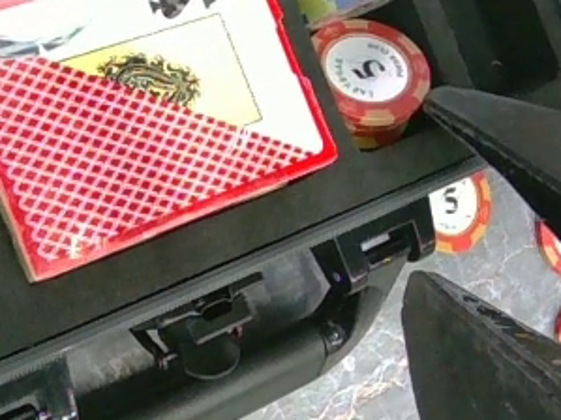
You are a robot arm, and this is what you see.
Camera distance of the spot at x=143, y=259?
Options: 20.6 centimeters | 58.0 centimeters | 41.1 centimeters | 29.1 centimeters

20.6 centimeters

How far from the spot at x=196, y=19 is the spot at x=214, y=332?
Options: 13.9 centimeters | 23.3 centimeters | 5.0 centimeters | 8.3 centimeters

8.3 centimeters

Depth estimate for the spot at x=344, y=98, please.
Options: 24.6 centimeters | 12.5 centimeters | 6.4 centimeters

24.6 centimeters

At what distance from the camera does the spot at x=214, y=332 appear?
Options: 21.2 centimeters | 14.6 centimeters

21.2 centimeters

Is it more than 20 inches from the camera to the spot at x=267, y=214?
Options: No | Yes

No

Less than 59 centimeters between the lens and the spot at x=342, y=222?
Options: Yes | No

Yes

